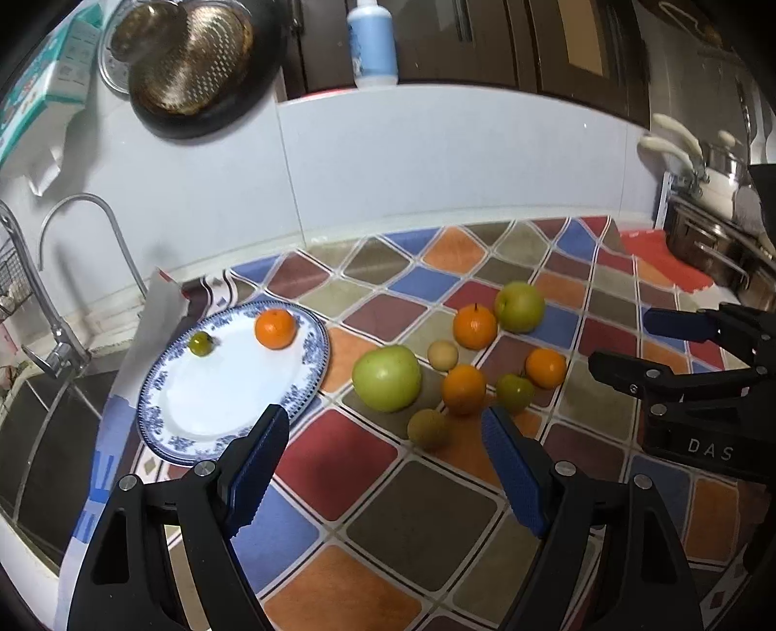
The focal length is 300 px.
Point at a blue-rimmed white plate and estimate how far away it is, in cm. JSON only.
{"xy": [198, 404], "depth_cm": 23.9}
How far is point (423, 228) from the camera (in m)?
0.391
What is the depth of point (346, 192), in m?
0.368
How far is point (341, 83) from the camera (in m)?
0.320
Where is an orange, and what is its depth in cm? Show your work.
Pixel: (464, 384)
Opposite edges: (463, 364), (463, 415)
Size in pixels = 415 - 364 = 51 px
Real size ≈ 3.6 cm
Depth = focal length × real size / size in pixels = 300 × 3.6 / 51 = 21.2 cm
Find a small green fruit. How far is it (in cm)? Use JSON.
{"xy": [515, 390], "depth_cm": 19.5}
